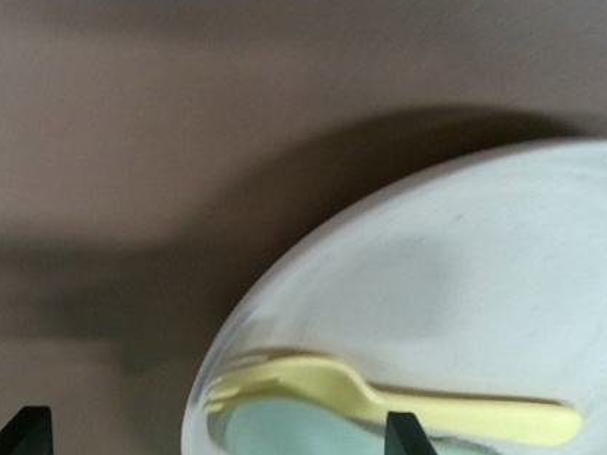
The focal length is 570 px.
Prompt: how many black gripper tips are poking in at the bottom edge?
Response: there are two black gripper tips.

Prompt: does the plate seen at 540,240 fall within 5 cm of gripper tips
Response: no

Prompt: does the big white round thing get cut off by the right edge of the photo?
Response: yes, it runs off the right edge.

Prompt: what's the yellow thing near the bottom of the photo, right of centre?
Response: a yellow fork

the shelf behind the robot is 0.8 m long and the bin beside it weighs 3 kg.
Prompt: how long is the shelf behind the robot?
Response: the shelf is 0.8 m long.

